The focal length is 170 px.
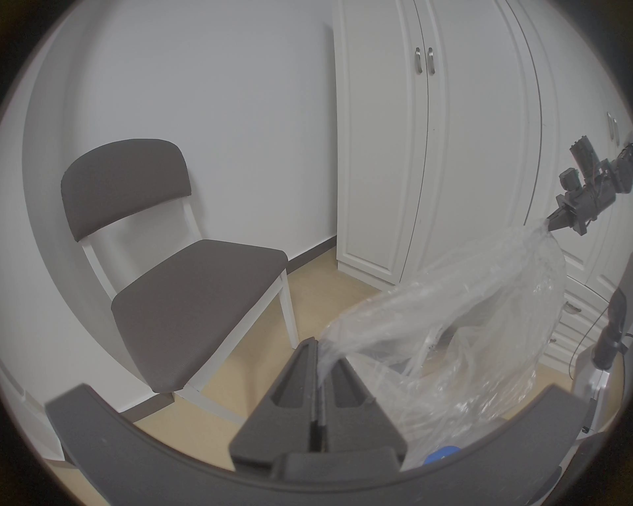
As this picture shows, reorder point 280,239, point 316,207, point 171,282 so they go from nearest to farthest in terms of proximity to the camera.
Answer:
point 171,282 → point 280,239 → point 316,207

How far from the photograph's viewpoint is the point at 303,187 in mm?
933

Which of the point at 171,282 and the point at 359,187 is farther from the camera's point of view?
the point at 359,187

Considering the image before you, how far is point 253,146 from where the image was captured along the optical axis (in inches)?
25.05

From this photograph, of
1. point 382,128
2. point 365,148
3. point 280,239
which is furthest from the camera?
point 280,239

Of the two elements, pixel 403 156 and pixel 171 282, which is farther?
pixel 403 156

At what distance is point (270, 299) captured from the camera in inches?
15.79

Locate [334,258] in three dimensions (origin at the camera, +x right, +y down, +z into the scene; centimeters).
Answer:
(12.5, 3.3, 121.6)

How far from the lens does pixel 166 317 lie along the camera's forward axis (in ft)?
0.767

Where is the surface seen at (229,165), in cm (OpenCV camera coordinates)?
(-35.2, -35.7, 59.7)

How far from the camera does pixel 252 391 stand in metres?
0.472

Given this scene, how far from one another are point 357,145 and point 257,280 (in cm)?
68.1

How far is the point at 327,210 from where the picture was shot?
1159mm

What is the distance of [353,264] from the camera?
3.150ft

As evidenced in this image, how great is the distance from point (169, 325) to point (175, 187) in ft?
1.371

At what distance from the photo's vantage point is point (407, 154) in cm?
53.5

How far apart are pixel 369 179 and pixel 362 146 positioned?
0.149 meters

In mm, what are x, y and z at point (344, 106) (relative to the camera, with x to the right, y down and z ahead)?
(122, -648, 602)

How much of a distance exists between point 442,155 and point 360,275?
71.4 cm

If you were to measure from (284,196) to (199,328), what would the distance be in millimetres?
757

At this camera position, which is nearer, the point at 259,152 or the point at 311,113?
the point at 259,152

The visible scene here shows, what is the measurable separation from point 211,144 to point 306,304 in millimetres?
823

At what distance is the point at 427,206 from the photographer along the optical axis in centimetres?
56.5
